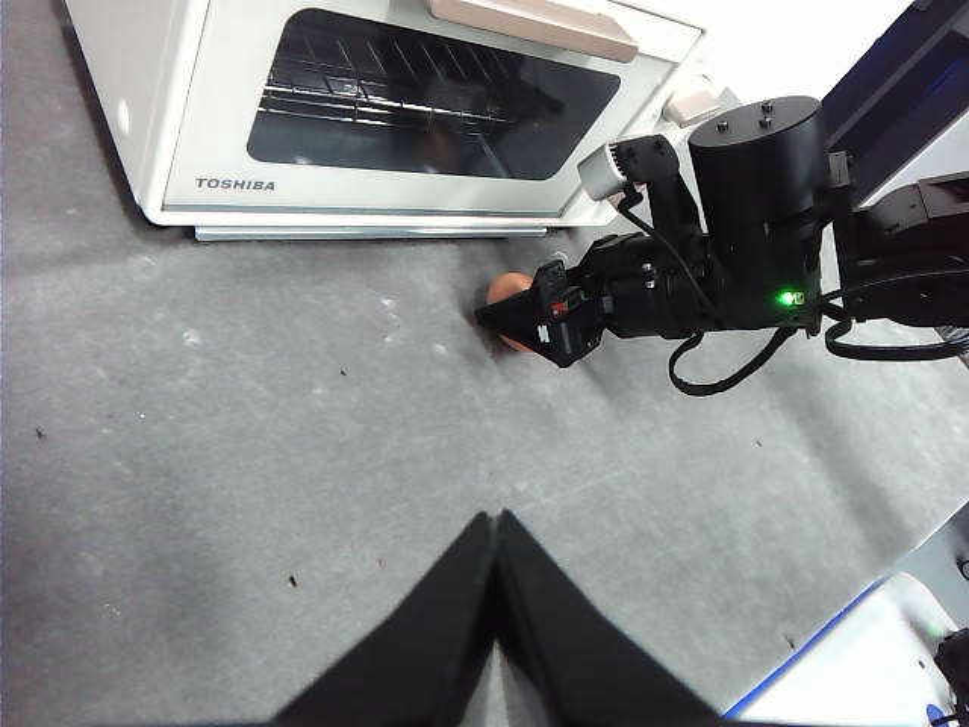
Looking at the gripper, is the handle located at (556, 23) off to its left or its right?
Right

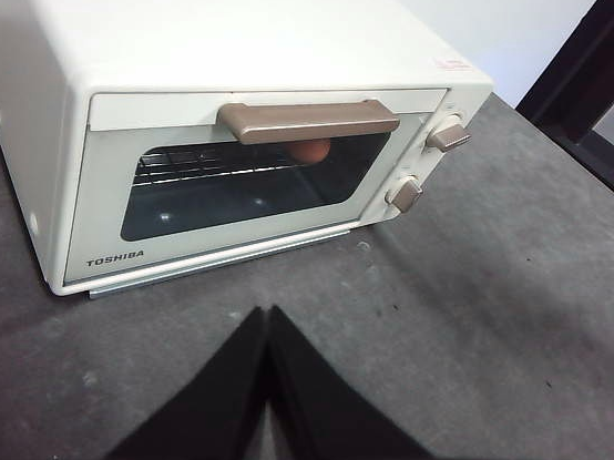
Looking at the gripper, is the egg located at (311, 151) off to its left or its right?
Right

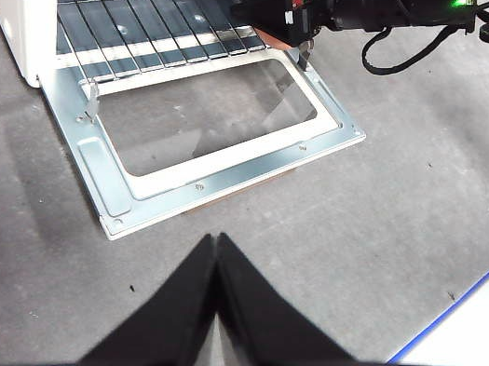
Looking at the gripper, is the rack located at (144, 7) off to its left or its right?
Left

